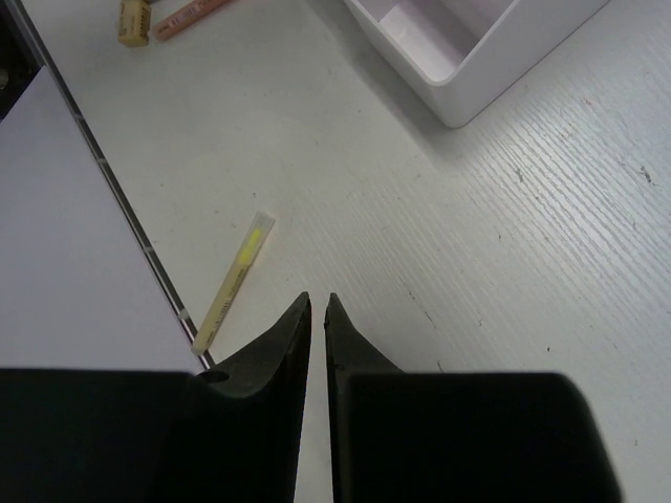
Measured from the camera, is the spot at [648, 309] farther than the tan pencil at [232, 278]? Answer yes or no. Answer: no
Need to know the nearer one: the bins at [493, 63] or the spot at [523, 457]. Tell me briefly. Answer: The spot at [523, 457], by the look of it.
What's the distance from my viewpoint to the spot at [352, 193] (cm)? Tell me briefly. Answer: I'd estimate 27.2 cm.
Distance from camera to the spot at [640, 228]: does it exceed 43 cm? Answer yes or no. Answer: no
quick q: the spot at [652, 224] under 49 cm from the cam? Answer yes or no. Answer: yes
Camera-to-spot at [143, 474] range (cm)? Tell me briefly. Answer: About 2.9 cm from the camera.
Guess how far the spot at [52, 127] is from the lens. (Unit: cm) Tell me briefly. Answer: The spot at [52, 127] sits about 38.0 cm away.
